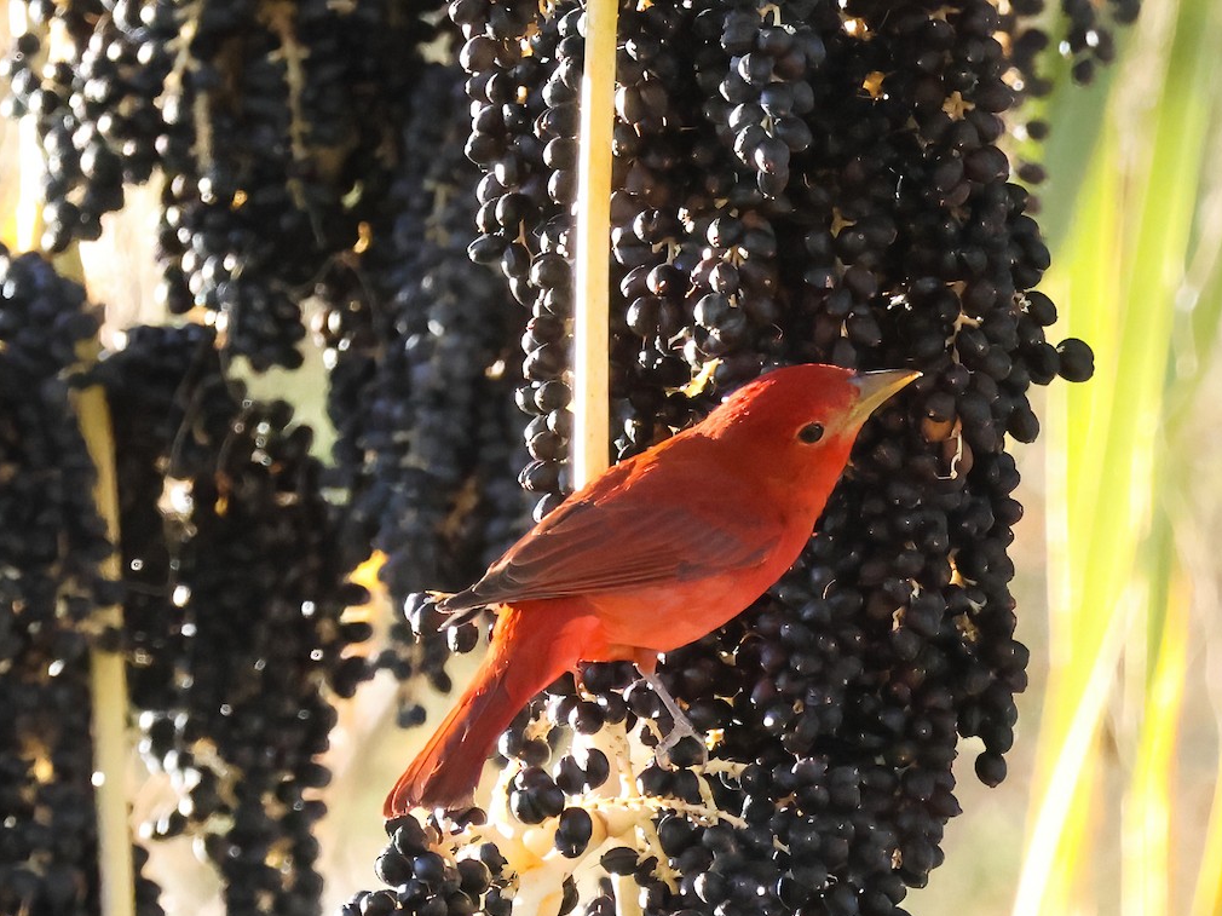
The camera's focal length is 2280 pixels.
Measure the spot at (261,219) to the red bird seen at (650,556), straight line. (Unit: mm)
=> 165mm
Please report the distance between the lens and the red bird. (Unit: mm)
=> 588mm
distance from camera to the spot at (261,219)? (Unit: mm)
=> 658mm
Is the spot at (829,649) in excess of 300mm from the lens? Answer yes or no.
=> yes
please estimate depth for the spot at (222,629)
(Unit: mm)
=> 663mm
